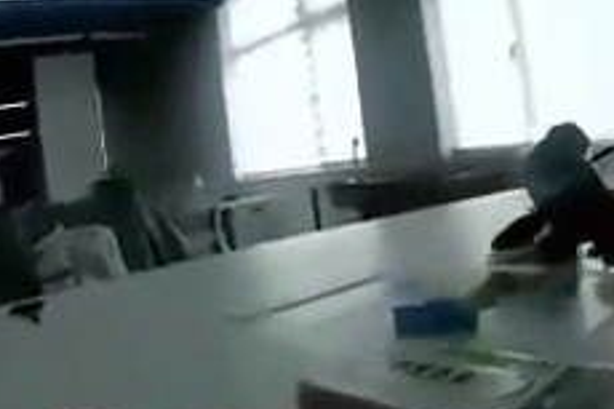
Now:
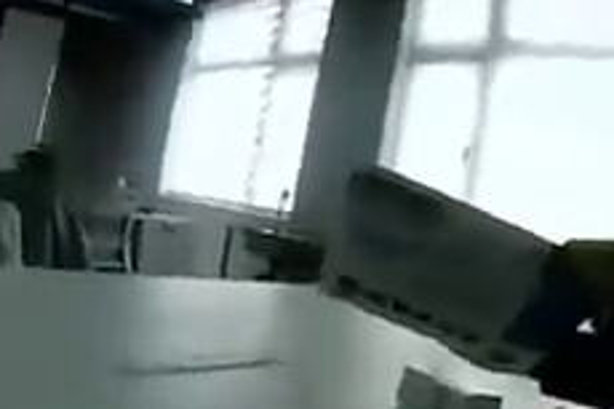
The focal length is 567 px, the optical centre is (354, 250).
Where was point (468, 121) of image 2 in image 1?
[504, 21]
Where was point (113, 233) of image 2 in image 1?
[205, 227]
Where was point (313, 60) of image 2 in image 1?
[341, 9]
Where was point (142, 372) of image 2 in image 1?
[260, 315]
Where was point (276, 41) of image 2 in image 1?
[299, 3]
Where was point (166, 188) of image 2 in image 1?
[242, 172]
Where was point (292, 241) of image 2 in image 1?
[376, 185]
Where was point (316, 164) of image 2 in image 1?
[375, 105]
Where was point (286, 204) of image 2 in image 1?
[359, 150]
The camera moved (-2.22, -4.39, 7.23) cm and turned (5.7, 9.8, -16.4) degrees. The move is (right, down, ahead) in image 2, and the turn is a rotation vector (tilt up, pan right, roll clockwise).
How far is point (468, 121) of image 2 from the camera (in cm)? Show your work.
Same point in image 1: (504, 21)
Lens distortion: too large to triangulate
Depth ≈ 295.4 cm
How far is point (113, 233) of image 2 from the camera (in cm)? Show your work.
Same point in image 1: (205, 227)
Lens distortion: too large to triangulate
Depth ≈ 345.6 cm
